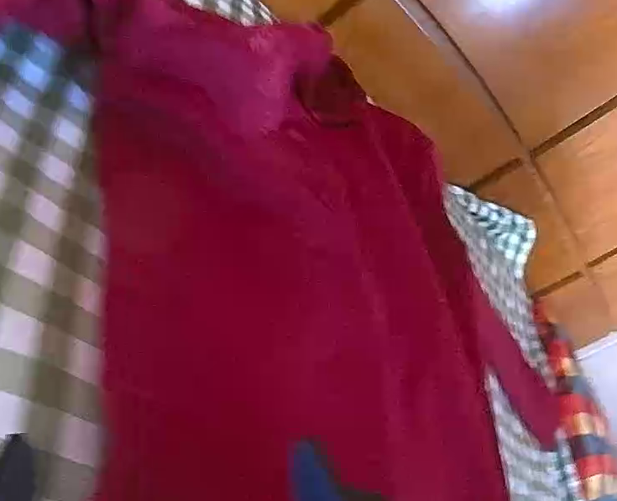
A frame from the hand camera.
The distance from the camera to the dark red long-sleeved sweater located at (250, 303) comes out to 10 inches.
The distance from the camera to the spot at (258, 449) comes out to 8 inches.
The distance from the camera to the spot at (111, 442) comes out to 6 inches.
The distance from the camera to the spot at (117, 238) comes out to 8 inches.
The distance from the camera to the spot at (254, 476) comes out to 8 inches.
